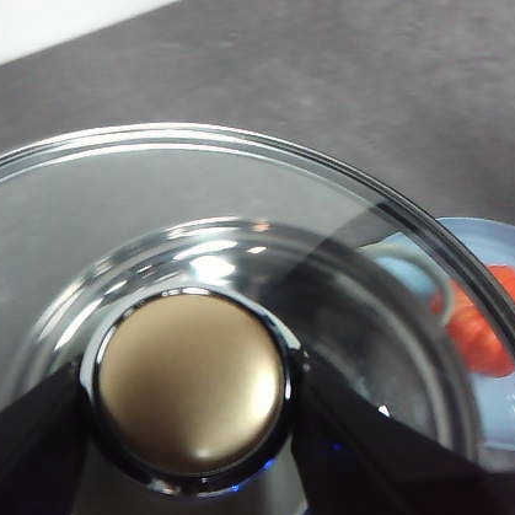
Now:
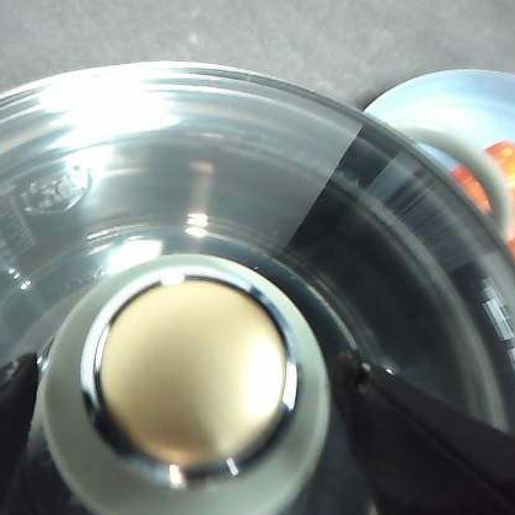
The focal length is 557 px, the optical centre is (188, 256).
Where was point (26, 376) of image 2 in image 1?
on the gripper
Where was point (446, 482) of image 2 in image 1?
on the gripper
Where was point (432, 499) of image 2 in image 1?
on the gripper
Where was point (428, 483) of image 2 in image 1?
on the gripper
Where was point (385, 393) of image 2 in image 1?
on the gripper
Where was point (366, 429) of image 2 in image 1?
on the gripper
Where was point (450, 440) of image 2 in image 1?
on the gripper
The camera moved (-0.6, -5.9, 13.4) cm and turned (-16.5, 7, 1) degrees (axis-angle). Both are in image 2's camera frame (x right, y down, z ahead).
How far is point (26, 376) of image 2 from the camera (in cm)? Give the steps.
Match in image 1: it moves with the camera, so can't triangulate
Depth by eye: about 11.8 cm
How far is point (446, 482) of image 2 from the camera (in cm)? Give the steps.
Match in image 1: it moves with the camera, so can't triangulate
Depth by eye: about 8.8 cm
